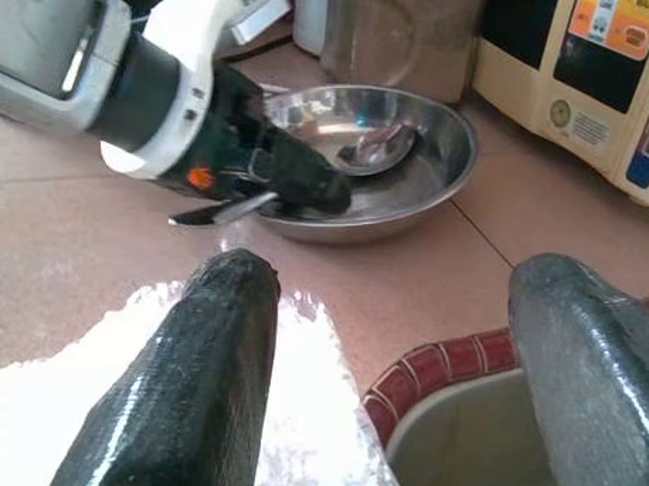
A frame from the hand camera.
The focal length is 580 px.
Quick one: depth of point column 391, row 20 (inches)? 17.5 inches
ok so point column 213, row 94 and point column 560, row 68, which one is further away from the camera in this shot Point column 560, row 68
What distance is there between point column 391, row 20 and point column 148, row 36 (inches)? 9.3 inches
distance from point column 556, row 17 to point column 213, row 94 (inches)? 10.5 inches
